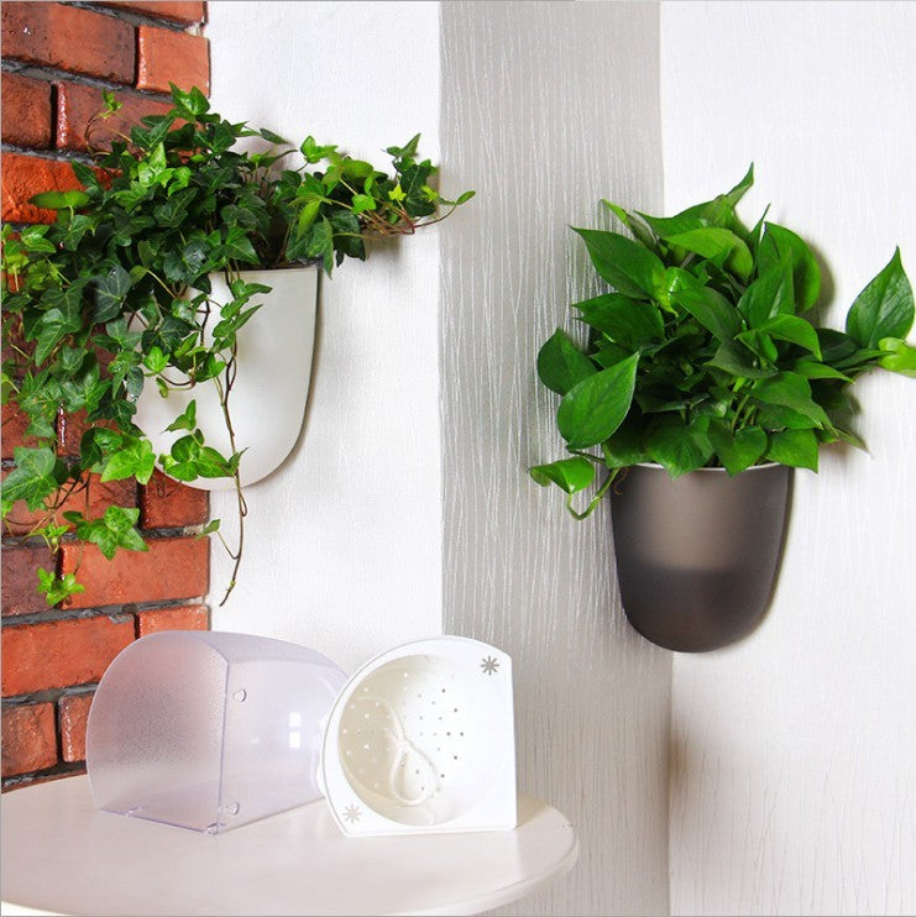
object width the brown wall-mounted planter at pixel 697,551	0.15 meters
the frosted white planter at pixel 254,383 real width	0.13 meters
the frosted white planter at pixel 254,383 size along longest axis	0.20 meters
